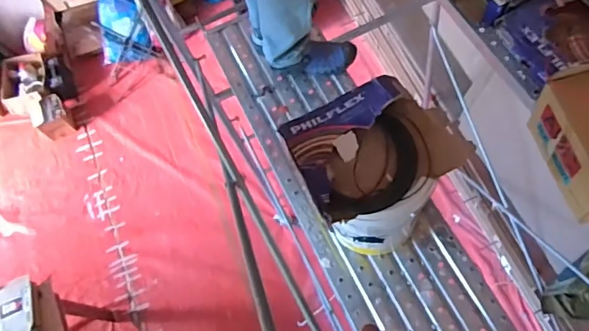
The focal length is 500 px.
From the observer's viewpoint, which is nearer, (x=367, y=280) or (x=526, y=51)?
(x=526, y=51)

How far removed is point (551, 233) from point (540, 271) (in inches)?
8.99

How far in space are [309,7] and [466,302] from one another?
93.6 centimetres

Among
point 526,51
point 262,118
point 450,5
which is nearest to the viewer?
point 526,51

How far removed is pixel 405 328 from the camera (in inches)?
52.62

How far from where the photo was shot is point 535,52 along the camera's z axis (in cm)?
108.3

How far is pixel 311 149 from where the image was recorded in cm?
111.4

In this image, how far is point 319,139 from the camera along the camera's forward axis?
112.4 cm

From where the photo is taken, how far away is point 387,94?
44.08 inches

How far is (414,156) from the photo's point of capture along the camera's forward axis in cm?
111.1

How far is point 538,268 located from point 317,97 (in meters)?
1.721

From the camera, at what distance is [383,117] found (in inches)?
44.00

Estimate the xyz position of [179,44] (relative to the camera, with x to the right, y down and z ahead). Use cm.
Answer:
(-42.6, -46.1, 199.6)

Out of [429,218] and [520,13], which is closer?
[520,13]

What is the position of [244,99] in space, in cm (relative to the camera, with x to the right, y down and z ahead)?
(-16.0, -22.3, 173.8)

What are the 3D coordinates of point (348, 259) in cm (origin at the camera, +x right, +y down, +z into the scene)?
(15.5, 26.5, 142.4)

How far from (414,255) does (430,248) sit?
5.1 cm

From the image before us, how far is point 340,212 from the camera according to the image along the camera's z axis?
109.8 centimetres

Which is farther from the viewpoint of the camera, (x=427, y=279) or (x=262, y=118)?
(x=262, y=118)

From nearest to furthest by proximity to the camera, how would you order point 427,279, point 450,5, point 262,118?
1. point 450,5
2. point 427,279
3. point 262,118

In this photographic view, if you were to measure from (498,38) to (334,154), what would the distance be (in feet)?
1.587

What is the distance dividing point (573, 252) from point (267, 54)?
1886mm

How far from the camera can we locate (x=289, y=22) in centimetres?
145.2
